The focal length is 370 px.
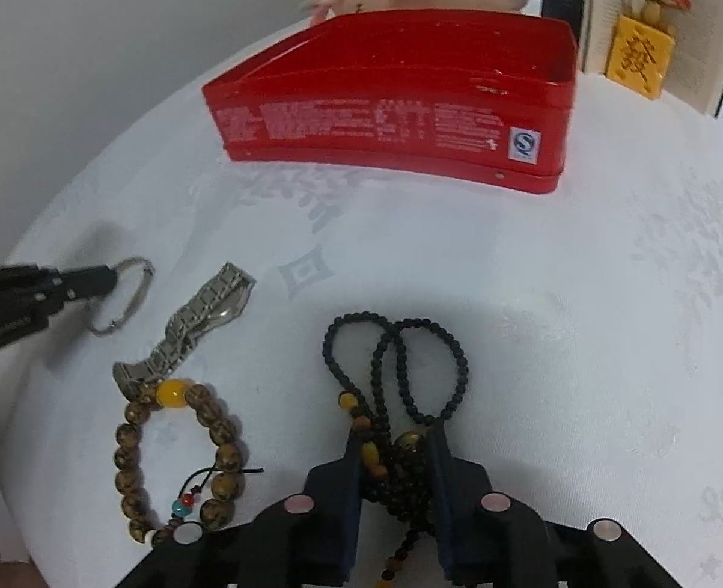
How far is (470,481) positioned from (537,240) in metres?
0.13

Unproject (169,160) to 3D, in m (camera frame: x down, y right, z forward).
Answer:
(-0.139, -0.194, 0.320)

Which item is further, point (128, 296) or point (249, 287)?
point (128, 296)

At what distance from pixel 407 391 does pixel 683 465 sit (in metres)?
0.11

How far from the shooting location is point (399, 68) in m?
0.16

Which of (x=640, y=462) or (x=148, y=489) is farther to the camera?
(x=148, y=489)

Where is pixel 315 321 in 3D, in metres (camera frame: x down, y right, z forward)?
(0.012, -0.020, 0.160)

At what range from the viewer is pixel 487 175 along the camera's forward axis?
0.634 feet

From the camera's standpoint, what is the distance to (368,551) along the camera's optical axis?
0.321 ft

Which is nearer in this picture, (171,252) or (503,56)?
(171,252)

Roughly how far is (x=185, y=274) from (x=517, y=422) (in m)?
0.19

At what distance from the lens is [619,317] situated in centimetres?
13.1

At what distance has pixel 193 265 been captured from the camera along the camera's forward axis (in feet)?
0.67

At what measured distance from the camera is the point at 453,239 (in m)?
0.17

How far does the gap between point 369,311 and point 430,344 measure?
0.101 ft

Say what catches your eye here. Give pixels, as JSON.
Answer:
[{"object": "black bead necklace", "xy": [426, 363]}]

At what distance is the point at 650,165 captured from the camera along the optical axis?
0.19 m

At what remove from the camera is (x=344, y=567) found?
61 mm
